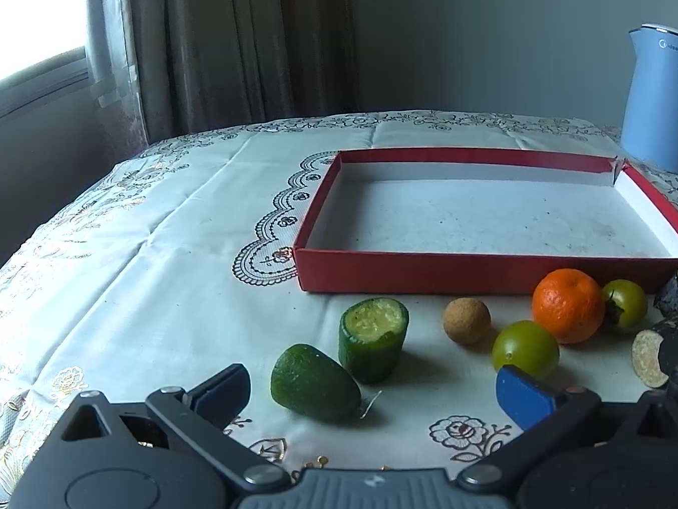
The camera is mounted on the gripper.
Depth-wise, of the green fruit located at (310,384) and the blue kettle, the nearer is the green fruit.
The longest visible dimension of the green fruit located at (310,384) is 0.043 m.
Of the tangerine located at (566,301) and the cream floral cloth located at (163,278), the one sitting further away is the cream floral cloth.
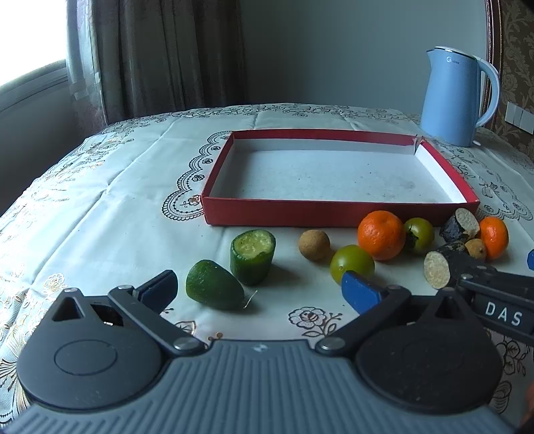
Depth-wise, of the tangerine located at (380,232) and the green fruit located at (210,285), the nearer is the green fruit.
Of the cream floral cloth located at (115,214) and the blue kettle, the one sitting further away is the blue kettle.
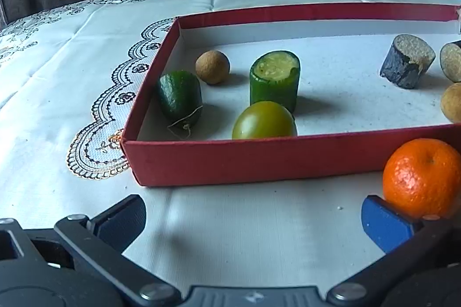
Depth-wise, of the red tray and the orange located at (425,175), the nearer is the orange.
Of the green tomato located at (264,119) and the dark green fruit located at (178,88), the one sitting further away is the dark green fruit.
